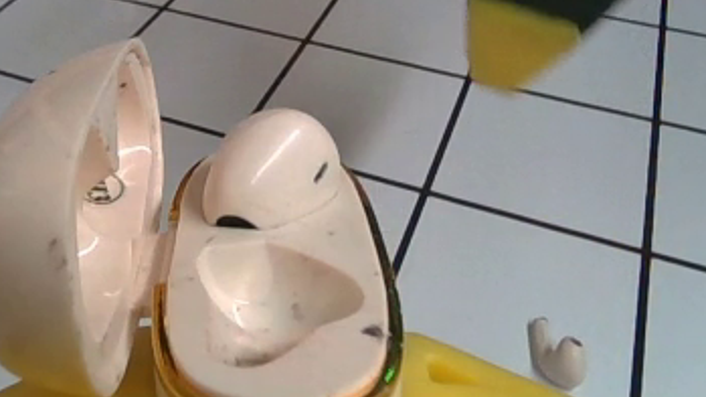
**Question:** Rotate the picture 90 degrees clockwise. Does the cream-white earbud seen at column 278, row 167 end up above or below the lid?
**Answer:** Below

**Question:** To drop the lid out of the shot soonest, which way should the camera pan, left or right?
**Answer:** Right

